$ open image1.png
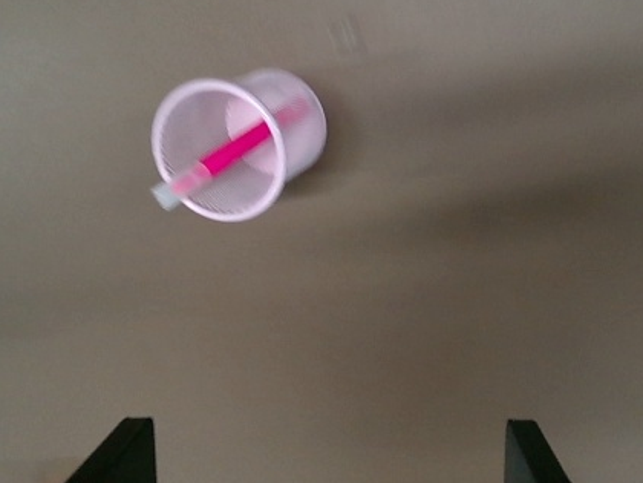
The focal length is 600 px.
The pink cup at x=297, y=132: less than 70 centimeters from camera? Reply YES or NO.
YES.

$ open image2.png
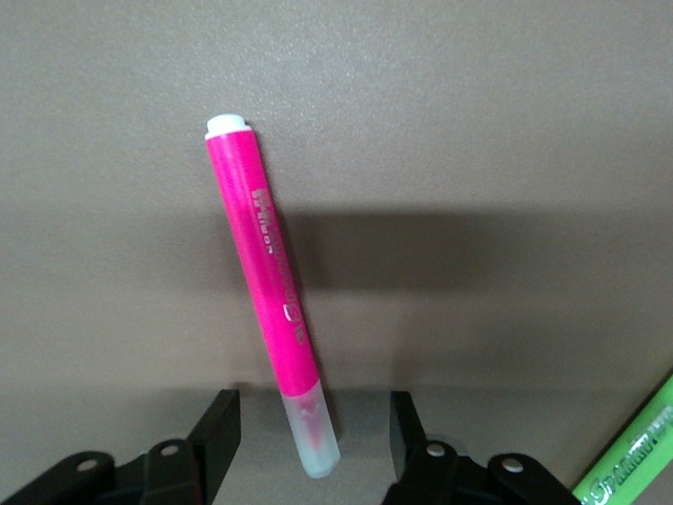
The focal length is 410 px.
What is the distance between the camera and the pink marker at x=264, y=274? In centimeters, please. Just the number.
14

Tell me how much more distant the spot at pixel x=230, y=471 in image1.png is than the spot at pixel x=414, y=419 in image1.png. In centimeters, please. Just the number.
9

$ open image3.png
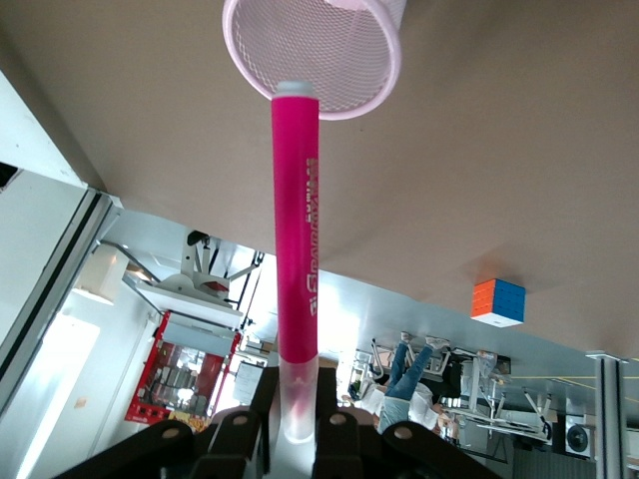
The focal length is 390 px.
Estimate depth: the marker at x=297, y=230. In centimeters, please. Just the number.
12

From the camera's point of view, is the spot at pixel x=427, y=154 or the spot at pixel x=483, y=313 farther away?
spot at pixel x=483, y=313

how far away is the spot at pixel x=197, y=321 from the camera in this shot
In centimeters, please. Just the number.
209

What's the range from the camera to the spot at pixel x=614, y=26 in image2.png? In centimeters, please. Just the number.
13

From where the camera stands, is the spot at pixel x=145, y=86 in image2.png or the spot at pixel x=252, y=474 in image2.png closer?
spot at pixel x=145, y=86 in image2.png

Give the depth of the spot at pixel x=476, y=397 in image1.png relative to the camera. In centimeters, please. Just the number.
50

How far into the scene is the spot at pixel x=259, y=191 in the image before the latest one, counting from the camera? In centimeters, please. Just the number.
13

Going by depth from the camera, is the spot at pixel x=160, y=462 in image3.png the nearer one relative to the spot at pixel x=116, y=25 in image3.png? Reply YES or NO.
YES.

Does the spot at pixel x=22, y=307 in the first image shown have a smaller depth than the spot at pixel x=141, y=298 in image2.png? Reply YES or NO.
NO.

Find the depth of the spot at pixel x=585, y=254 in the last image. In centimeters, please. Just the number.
49

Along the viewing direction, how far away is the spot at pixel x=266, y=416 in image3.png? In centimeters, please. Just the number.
13

